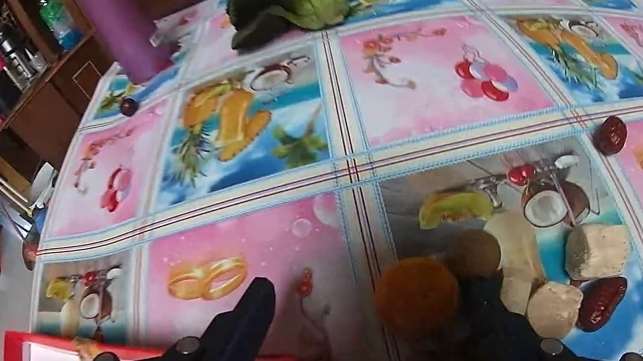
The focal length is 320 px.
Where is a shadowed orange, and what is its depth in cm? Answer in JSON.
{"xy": [416, 301], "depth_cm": 10.8}
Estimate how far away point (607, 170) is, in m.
0.145
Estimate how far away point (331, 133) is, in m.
0.183
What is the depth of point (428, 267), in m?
0.112
